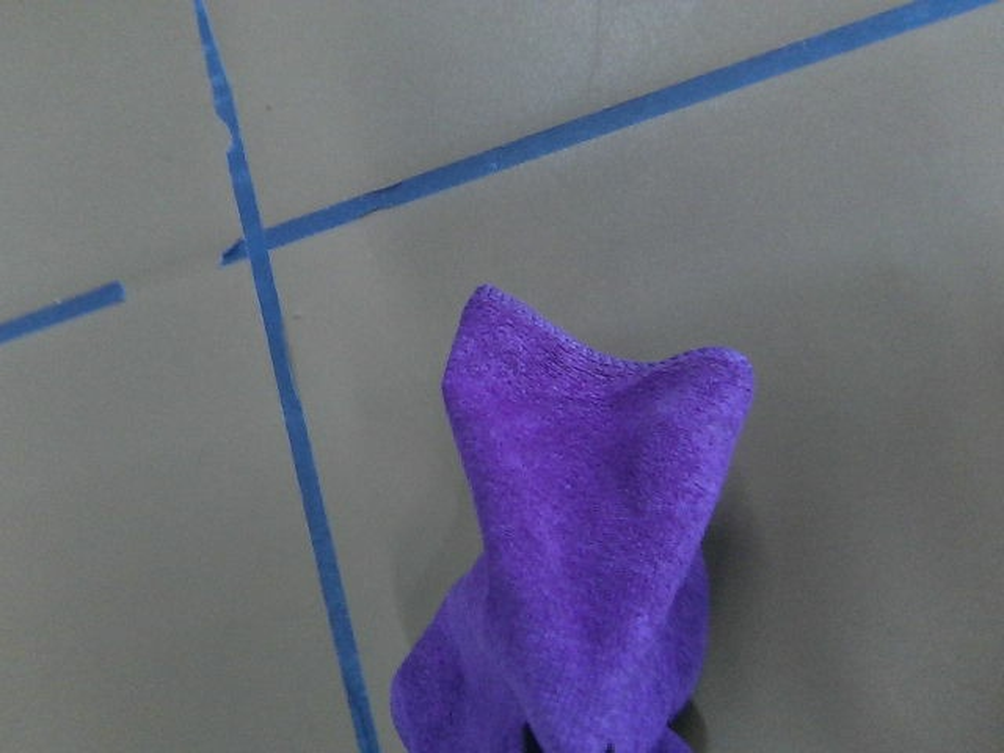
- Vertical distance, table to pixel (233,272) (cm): 0.0
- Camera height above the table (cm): 29.2
